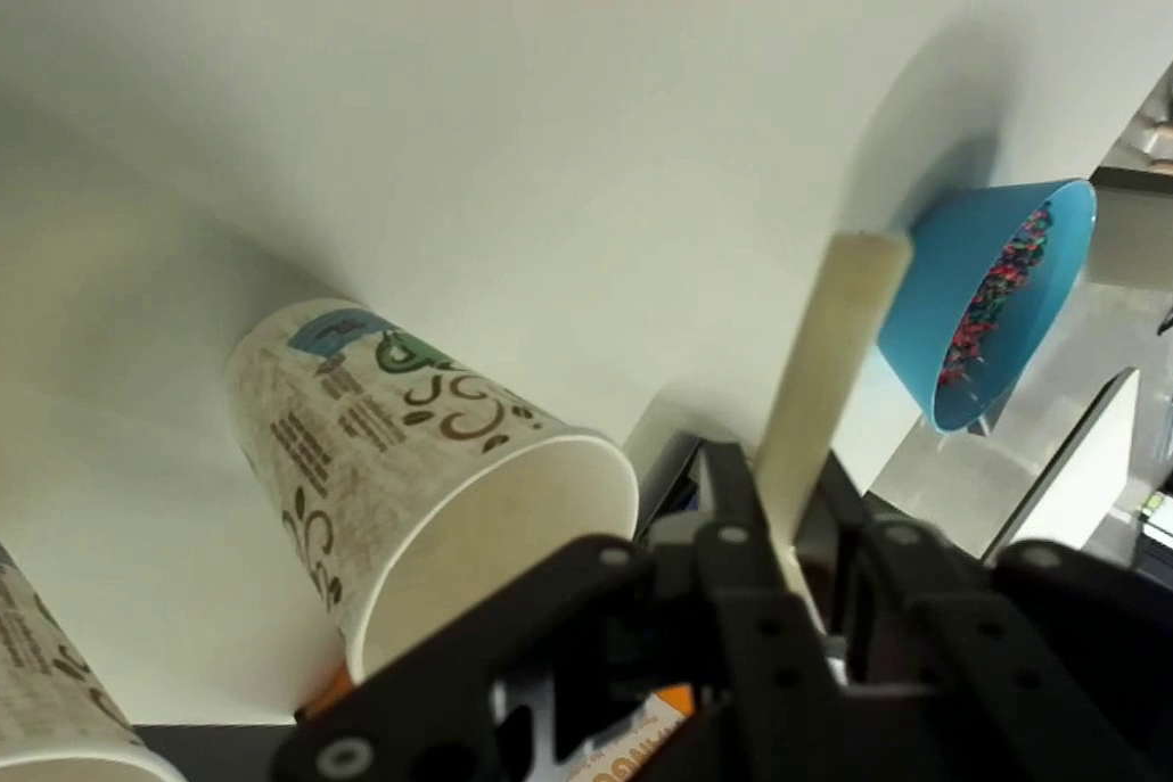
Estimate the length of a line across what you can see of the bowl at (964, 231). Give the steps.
True span ≈ 14.3 cm
Edges: (919, 403), (1029, 184)
Span in pixels = √((1029 − 919)² + (403 − 184)²) = 245 px
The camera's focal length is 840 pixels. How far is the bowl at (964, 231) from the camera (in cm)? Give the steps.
Depth = focal length × true span / span in pixels = 840 × 14.3 / 245 = 49.0 cm
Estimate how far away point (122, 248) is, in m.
0.216
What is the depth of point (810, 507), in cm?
15.3
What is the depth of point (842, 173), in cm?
43.3
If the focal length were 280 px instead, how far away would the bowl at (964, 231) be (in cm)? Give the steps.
Depth = focal length × true span / span in pixels = 280 × 14.3 / 245 = 16.3 cm
